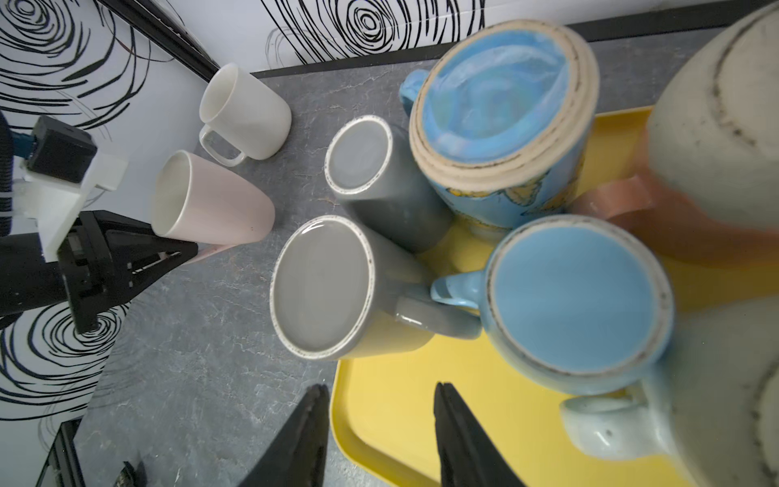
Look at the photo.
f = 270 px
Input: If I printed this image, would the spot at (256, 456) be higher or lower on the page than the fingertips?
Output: Lower.
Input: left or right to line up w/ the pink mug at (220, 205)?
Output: Left.
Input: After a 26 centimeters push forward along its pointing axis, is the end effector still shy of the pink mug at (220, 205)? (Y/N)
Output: N.
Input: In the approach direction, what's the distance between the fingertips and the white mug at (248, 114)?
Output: 32.0 centimeters.
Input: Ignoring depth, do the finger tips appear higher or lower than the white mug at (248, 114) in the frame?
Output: Lower.
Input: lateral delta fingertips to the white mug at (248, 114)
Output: Left by 16.5 centimeters.
